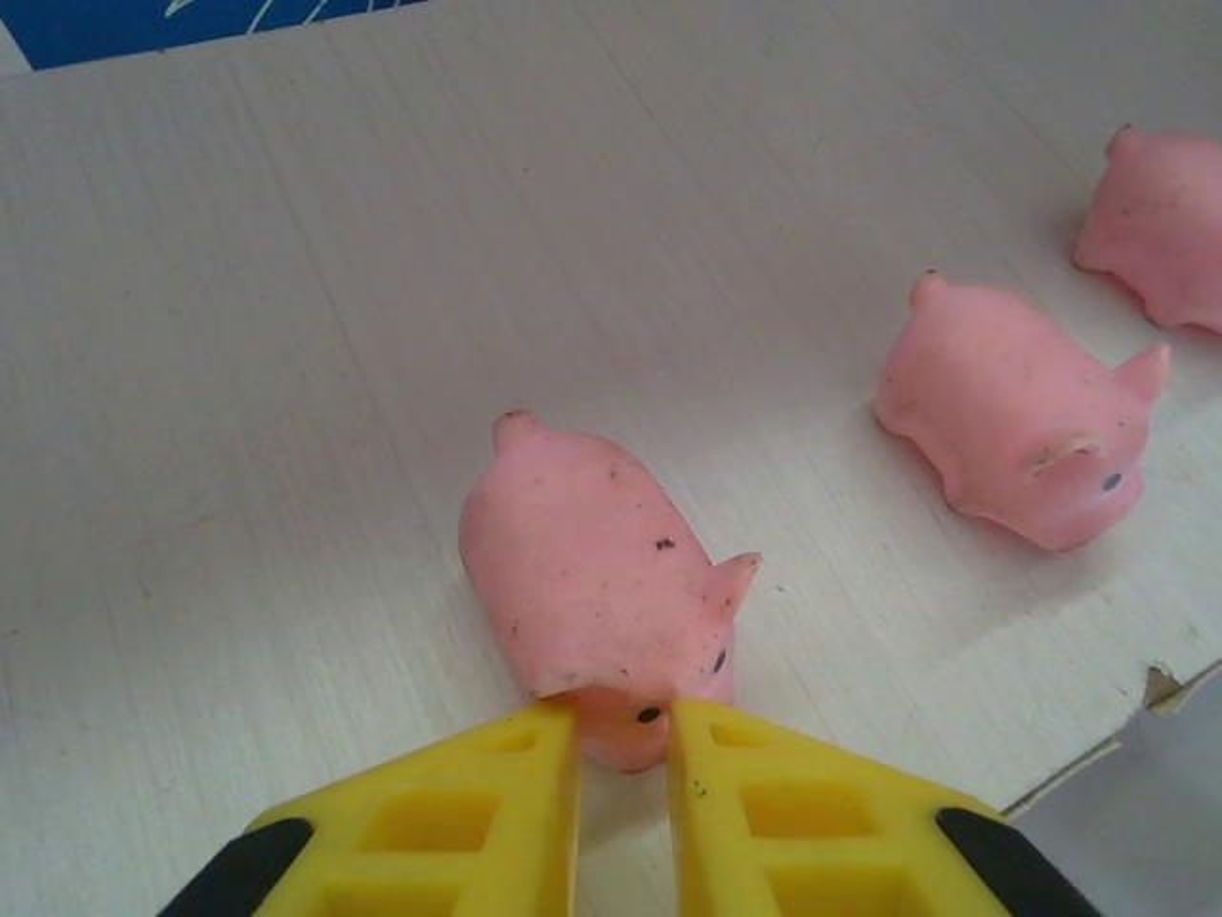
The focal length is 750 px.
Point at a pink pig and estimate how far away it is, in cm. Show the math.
Location: (1033, 430)
Opposite edges: (984, 516), (1051, 319)
Size in pixels = √((1051 − 984)² + (516 − 319)²) = 208 px
Actual size ≈ 3.4 cm
Depth = focal length × actual size ÷ size in pixels = 750 × 3.4 ÷ 208 = 12.3 cm
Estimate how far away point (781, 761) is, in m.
0.07
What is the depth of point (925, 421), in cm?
12.5
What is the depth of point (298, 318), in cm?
13.1
